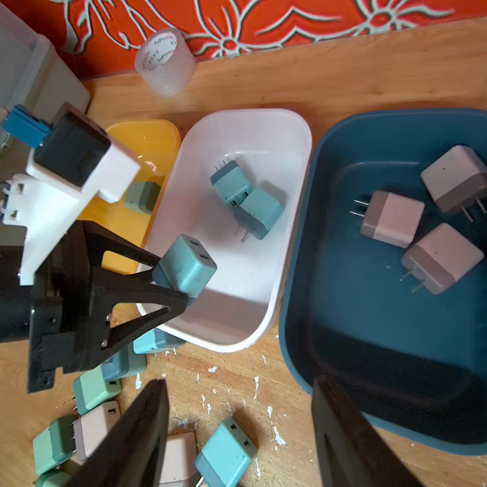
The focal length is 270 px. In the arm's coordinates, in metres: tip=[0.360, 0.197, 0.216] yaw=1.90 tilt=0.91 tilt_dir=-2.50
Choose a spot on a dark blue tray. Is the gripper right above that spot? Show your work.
Dark blue tray: at (406, 338)
Where the gripper would land: (304, 374)
Offset right in the picture ≈ 0.085 m
Offset up in the picture ≈ 0.028 m
Picture right, in the arm's axes = (cos(yaw), sin(yaw)) = (cos(1.90), sin(1.90)) = (-0.323, 0.946)
Picture up, in the arm's axes = (-sin(yaw), cos(yaw)) = (-0.946, -0.323)
Move = offset right × picture right + offset up × picture up = 0.085 × (-0.323, 0.946) + 0.028 × (-0.946, -0.323) = (-0.054, 0.071) m
Target = tip + move = (0.360, 0.197) + (-0.054, 0.071) = (0.306, 0.268) m
Length of the move = √((-0.054)² + 0.071²) = 0.089 m
Lined up (within 0.02 m)? 0.089 ≥ 0.02, so no
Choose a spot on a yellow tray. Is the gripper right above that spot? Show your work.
Yellow tray: at (149, 143)
Where the gripper would land: (304, 374)
Offset right in the picture ≈ -0.220 m
Offset up in the picture ≈ 0.298 m
Picture right, in the arm's axes = (cos(yaw), sin(yaw)) = (cos(1.90), sin(1.90)) = (-0.323, 0.946)
Picture up, in the arm's axes = (-sin(yaw), cos(yaw)) = (-0.946, -0.323)
Move = offset right × picture right + offset up × picture up = -0.220 × (-0.323, 0.946) + 0.298 × (-0.946, -0.323) = (-0.211, -0.304) m
Target = tip + move = (0.360, 0.197) + (-0.211, -0.304) = (0.149, -0.107) m
Length of the move = √((-0.211)² + (-0.304)²) = 0.370 m
Lined up (within 0.02 m)? 0.370 ≥ 0.02, so no
